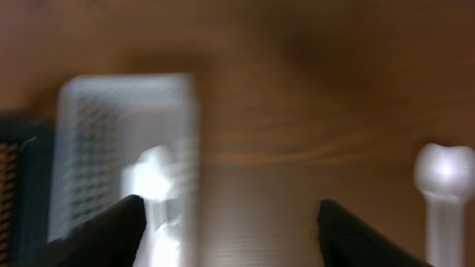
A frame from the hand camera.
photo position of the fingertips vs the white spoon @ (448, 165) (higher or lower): Lower.
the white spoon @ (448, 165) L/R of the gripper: Right.
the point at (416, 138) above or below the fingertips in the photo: Above.
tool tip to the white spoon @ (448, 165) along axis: 0.184 m.
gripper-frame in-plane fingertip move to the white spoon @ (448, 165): Right: 0.258 m, down: 0.100 m.
